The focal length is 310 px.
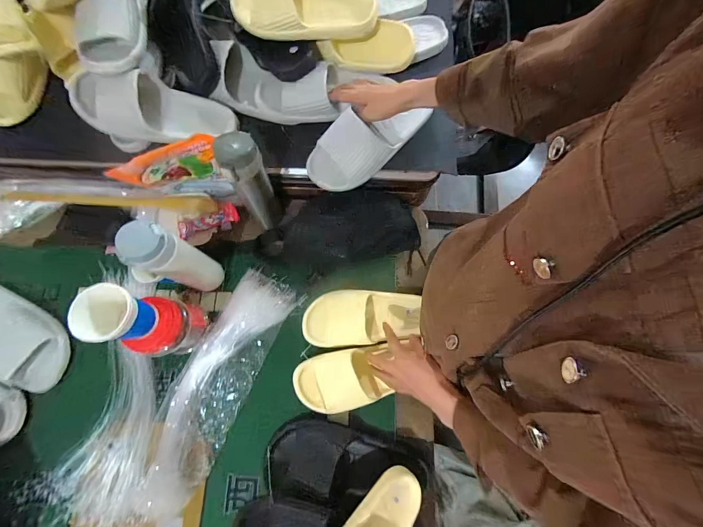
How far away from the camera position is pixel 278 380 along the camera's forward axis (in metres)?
0.588

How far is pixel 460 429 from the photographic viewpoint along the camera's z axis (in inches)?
15.01

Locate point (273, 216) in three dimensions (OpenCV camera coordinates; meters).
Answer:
(-0.164, -0.098, 0.653)

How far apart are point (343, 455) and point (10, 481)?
22.86 inches

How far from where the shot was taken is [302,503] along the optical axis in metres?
0.463

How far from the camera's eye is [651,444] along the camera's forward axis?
0.534ft

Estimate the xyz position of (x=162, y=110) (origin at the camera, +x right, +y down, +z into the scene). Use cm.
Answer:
(-33.0, -26.7, 54.5)

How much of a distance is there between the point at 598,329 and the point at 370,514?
0.420 m

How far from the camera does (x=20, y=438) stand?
0.556 m

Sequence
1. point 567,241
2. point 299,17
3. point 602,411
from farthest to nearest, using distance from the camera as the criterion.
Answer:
point 299,17, point 567,241, point 602,411

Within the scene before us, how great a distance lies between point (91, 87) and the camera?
517 millimetres

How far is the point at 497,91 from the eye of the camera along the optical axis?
1.299ft

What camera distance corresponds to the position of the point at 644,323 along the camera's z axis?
17.6cm

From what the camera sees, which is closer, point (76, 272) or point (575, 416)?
point (575, 416)

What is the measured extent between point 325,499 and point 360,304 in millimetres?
305

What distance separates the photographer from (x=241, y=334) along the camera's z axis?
1.873 ft

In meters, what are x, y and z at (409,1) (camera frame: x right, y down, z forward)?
(0.123, -0.561, 0.668)

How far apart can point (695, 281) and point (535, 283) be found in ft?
0.308

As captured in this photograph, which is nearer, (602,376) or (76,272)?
(602,376)

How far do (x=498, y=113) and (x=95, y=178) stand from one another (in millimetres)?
776

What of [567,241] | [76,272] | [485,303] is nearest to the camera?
[567,241]

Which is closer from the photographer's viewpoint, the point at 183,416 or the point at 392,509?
the point at 392,509

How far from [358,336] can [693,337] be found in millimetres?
464
